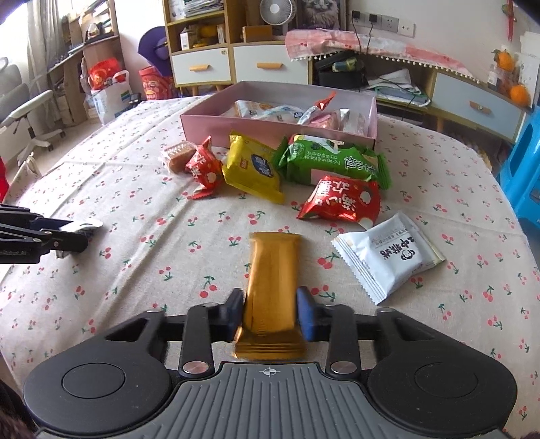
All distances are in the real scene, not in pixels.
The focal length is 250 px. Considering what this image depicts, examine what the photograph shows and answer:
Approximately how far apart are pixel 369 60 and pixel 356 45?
12.7cm

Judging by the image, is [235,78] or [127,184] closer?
[127,184]

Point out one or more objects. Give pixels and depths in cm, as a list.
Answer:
- shiny gold foil bar wrapper (270, 280): 14.7 cm
- pale pink cardboard box (270, 129): 27.6 cm
- cream tablecloth (135, 188): 26.8 cm
- green packet (331, 161): 22.3 cm

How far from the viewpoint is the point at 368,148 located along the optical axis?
0.245 m

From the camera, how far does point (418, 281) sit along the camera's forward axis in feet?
0.560

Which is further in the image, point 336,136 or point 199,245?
point 336,136

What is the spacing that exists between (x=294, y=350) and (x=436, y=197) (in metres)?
0.236

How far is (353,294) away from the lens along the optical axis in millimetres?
168

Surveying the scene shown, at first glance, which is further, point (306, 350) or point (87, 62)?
point (87, 62)

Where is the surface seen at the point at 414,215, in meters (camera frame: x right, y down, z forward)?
(0.143, -0.017, 0.221)

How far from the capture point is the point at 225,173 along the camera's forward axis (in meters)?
0.213

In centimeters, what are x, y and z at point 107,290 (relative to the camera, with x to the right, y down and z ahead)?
(-13.3, 4.7, 17.0)

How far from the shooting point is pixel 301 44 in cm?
85.1

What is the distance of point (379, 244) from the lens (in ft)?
0.589

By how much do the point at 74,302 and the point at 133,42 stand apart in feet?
6.776

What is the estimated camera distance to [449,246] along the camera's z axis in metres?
0.192

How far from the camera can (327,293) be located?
170 mm

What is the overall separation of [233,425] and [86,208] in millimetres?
314
